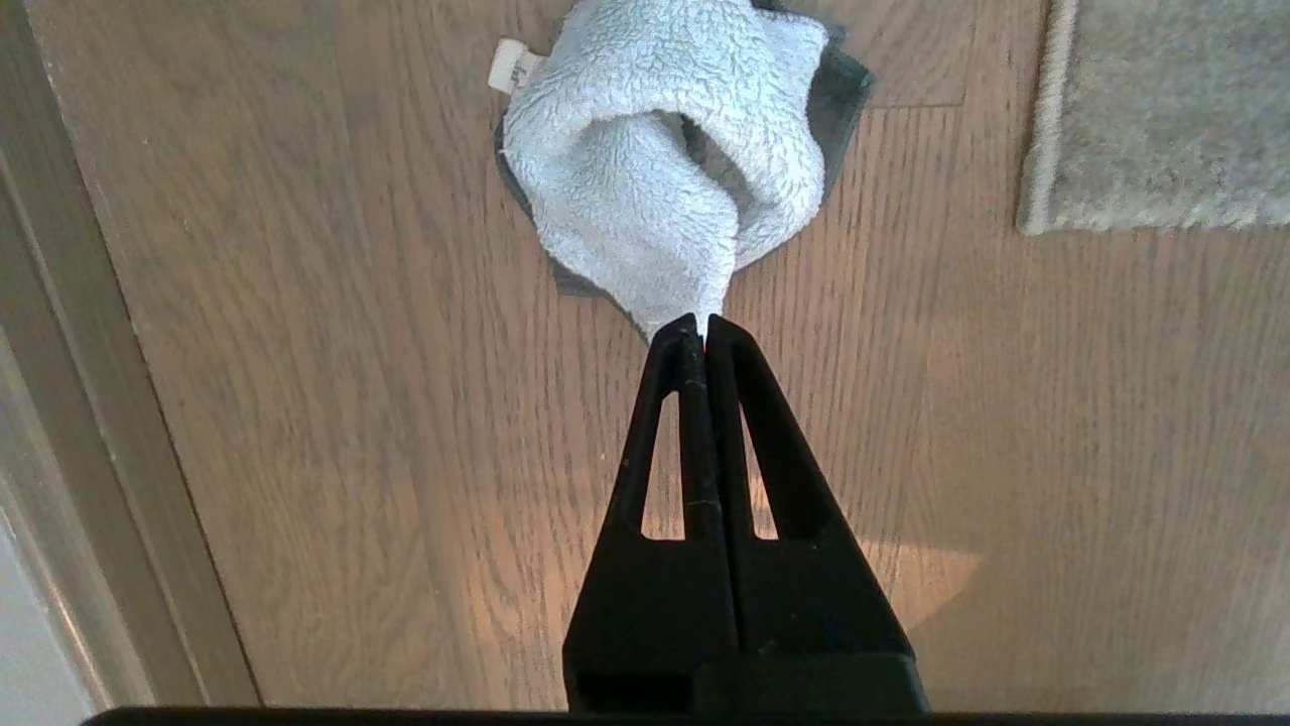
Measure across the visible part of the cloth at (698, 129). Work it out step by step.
True span ~ 13.7 cm
Opposite edges: (531, 217), (842, 55)
Span in pixels = sqrt((842 - 531)**2 + (217 - 55)**2) = 351 px
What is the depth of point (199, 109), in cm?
25.7
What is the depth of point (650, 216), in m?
0.210
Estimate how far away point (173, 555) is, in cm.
31.8
